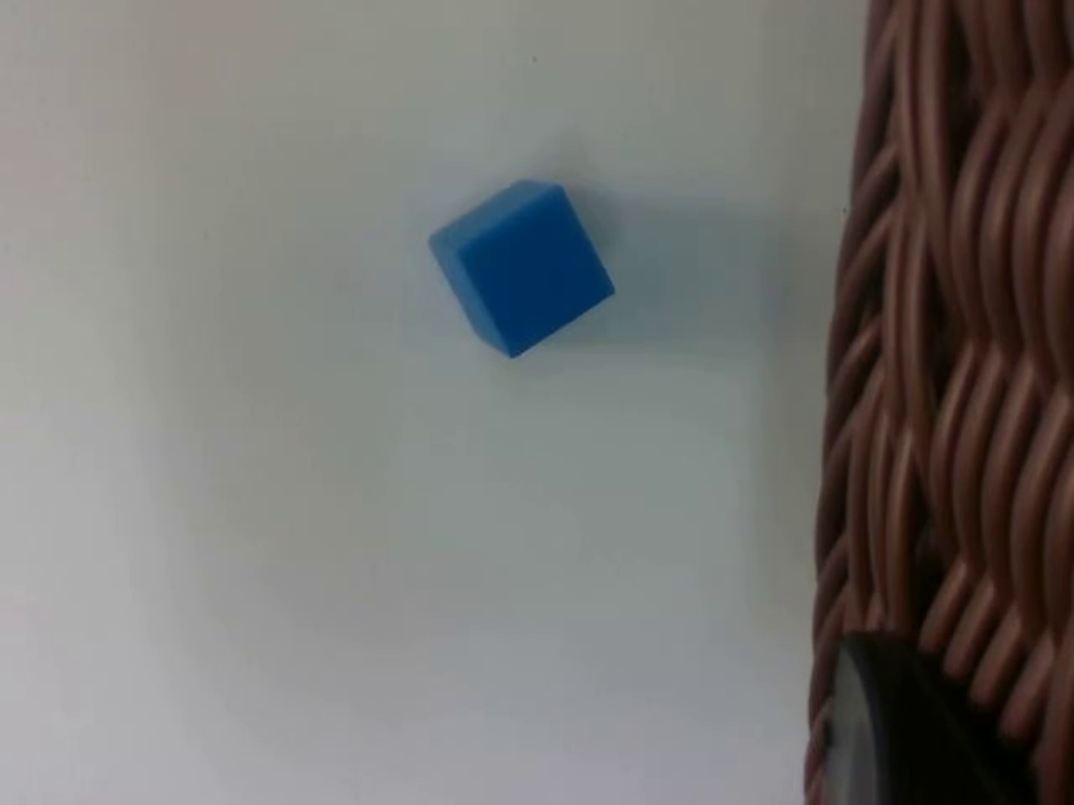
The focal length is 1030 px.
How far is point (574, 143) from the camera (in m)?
0.263
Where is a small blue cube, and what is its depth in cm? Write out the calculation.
Position in the image: (519, 269)
Edges: (485, 202), (559, 329)
Size in pixels = √((559 - 485)² + (329 - 202)²) = 147 px
Physical size ≈ 3.6 cm
Depth = focal length × physical size / size in pixels = 1030 × 3.6 / 147 = 25.2 cm
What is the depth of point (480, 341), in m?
0.266
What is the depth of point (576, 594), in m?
0.290
